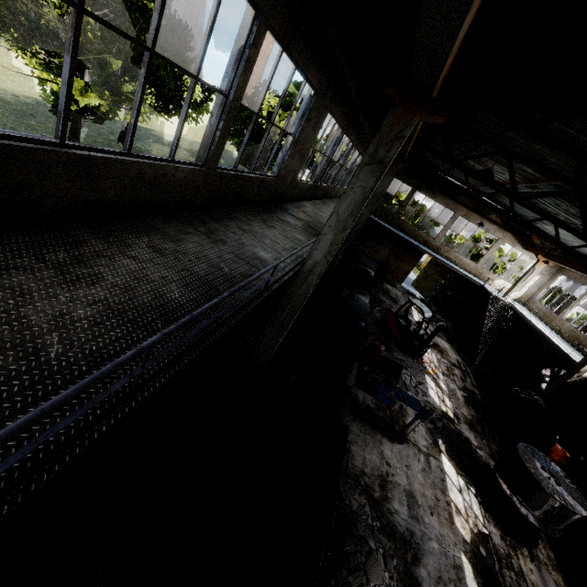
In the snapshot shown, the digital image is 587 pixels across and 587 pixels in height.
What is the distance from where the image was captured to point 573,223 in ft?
52.1

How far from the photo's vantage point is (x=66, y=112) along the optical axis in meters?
3.13

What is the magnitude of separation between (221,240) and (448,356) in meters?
17.6

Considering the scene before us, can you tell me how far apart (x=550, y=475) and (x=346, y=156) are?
17.0 metres

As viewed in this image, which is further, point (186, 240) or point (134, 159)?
point (186, 240)

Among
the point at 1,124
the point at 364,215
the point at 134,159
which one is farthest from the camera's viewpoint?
the point at 1,124

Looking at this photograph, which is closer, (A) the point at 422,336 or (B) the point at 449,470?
(B) the point at 449,470

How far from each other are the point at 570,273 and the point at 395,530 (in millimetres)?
24930

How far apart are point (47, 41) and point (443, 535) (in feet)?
70.0

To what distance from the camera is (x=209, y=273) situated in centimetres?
446

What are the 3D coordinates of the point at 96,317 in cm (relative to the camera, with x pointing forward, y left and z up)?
(280, 188, -23)

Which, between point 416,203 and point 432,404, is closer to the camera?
point 432,404

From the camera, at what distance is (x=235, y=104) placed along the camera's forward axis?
17.8ft

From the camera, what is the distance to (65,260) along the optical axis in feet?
10.6

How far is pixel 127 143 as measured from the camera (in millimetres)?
4020

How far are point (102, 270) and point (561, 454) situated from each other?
49.9 feet

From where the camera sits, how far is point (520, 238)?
23.4 meters

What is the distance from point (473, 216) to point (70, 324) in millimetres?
28264

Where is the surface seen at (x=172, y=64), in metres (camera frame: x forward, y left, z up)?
(3.92, 1.61, 3.05)

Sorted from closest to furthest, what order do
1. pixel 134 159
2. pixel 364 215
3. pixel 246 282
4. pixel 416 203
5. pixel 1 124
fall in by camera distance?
pixel 246 282, pixel 134 159, pixel 364 215, pixel 1 124, pixel 416 203

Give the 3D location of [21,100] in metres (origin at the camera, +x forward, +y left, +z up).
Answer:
(20.20, 18.72, 13.29)

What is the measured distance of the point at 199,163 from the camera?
5637 millimetres

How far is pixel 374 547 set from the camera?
6.07 m
